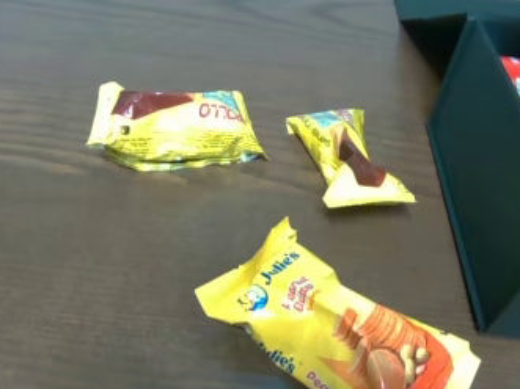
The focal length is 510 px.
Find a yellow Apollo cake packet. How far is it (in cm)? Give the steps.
Location: (164, 129)
Edges: (93, 123), (253, 135)
Span in pixels = sqrt((253 - 93)^2 + (135 - 123)^2) = 160 px
True span: about 9.5 cm
Depth = focal length * true span / span in pixels = 510 * 9.5 / 160 = 30.3 cm
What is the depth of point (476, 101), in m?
0.29
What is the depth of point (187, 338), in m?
0.24
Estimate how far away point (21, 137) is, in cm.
32.8
